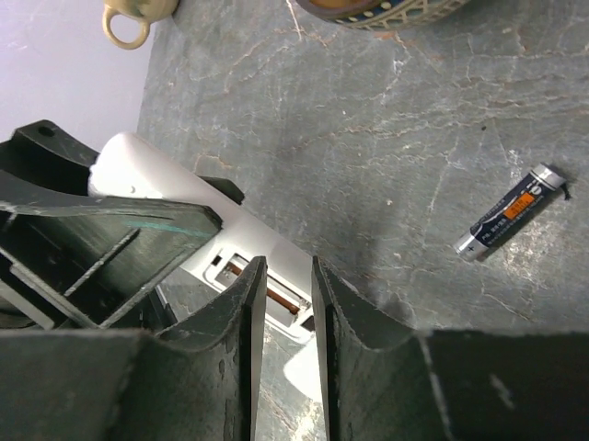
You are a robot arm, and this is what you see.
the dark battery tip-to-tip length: 4.2 cm.
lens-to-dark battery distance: 11.7 cm.
